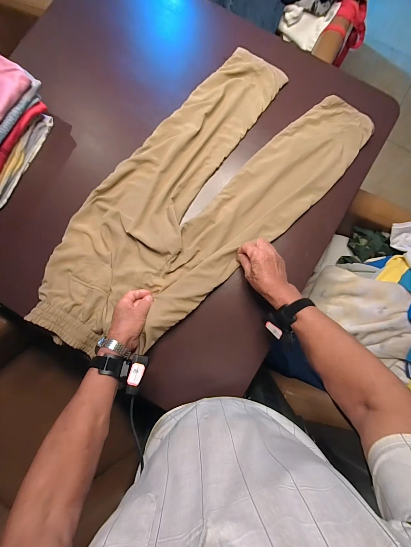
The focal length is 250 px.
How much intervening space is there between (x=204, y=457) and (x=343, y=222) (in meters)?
0.806

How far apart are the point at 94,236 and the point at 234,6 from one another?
3.214 ft

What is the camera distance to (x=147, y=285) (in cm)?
56.9

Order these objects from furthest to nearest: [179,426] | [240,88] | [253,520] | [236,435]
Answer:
[240,88]
[179,426]
[236,435]
[253,520]

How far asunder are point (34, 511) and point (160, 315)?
0.326 metres

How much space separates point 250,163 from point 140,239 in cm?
33.7

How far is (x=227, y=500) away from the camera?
0.765 ft

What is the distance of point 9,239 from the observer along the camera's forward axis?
2.070ft

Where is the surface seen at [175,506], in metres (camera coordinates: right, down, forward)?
(-0.031, 0.240, 0.252)

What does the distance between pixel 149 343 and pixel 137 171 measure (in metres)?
0.419

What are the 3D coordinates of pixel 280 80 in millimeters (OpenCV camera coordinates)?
(198, -511, 648)

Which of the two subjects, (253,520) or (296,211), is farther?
(296,211)

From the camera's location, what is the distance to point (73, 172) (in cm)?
65.6

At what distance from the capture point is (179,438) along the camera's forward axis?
35.9 centimetres

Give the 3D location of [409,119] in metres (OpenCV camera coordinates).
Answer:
(1.291, -0.979, 1.555)

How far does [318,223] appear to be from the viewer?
0.600 metres

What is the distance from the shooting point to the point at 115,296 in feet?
1.860

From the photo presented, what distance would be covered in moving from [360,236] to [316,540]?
2.661 feet

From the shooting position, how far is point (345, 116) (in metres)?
0.635

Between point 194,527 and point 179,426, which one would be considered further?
point 179,426

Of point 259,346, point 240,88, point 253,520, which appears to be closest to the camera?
point 253,520

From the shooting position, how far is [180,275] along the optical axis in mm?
585

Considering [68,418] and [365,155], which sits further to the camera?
[365,155]
